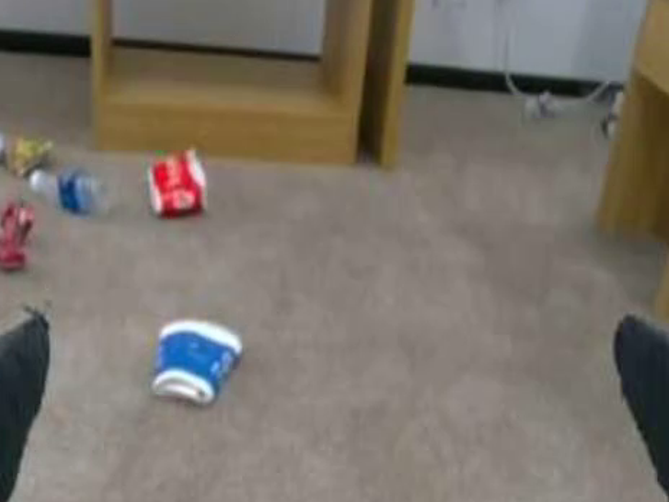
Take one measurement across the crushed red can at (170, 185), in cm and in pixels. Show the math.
Real span ≈ 10.9 cm
Endpoints: (148, 189), (205, 179)
Apparent span = √((205 − 148)² + (189 − 179)²) = 58 px
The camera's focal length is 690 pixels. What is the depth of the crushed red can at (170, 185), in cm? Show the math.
Depth = focal length × real span ÷ apparent span = 690 × 10.9 ÷ 58 = 129.7 cm
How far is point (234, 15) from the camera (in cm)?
203.4
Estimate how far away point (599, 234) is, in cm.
144.4
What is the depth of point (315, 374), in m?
0.978
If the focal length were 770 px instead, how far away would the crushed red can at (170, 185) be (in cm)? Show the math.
Depth = focal length × real span ÷ apparent span = 770 × 10.9 ÷ 58 = 144.7 cm
